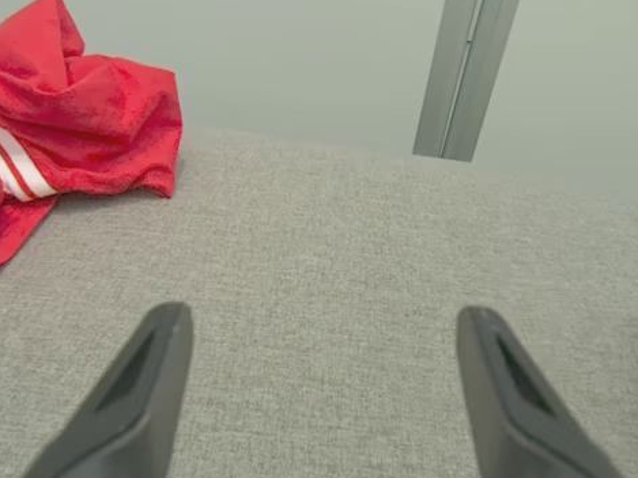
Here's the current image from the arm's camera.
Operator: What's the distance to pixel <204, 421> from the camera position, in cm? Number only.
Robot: 22.8
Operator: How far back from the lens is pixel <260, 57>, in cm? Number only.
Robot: 75.5
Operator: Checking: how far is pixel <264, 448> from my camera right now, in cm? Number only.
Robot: 22.1
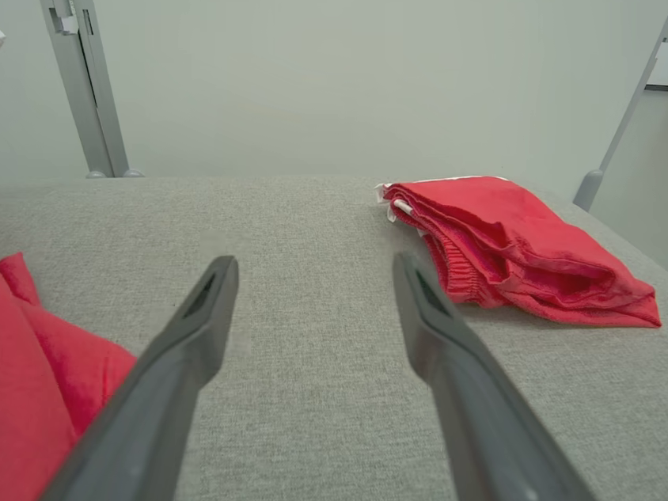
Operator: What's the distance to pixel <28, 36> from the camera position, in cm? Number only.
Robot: 53.6
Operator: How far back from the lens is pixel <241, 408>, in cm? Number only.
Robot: 19.3
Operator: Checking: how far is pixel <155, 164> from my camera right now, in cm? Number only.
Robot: 68.8
